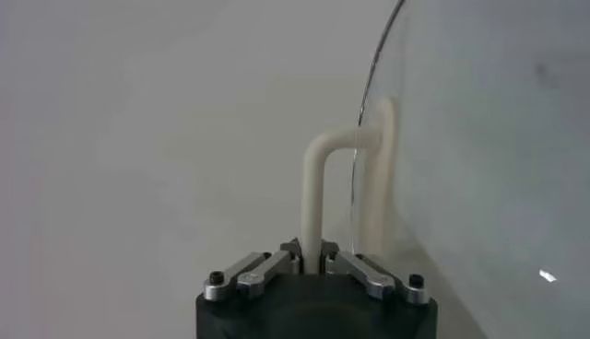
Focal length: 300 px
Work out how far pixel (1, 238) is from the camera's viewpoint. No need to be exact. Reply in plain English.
It's 420 mm away.
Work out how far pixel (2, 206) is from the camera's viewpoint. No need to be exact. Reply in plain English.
It's 422 mm away.
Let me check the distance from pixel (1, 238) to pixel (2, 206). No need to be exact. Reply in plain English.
I'd say 43 mm.
